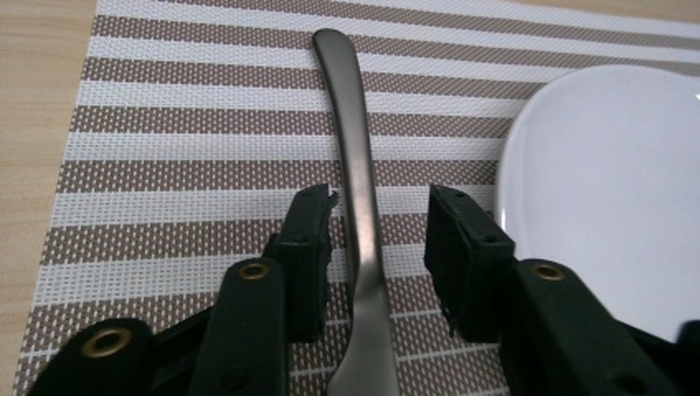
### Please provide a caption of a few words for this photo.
Gripper poised over a metal utensil

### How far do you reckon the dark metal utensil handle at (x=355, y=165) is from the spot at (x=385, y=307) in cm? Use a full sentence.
The distance from the dark metal utensil handle at (x=355, y=165) to the spot at (x=385, y=307) is 5.0 centimetres.

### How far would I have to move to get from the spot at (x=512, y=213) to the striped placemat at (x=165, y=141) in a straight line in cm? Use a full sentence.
The 3D distance between the spot at (x=512, y=213) and the striped placemat at (x=165, y=141) comes to 12.1 centimetres.

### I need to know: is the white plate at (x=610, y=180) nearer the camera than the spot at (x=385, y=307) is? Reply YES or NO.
NO

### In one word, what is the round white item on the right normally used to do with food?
Serve

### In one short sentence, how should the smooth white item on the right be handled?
Grip it gently by the rim and avoid knocking it against hard surfaces.

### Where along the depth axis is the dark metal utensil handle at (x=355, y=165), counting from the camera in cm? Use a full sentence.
The dark metal utensil handle at (x=355, y=165) appears at a camera distance of 13.0 centimetres.

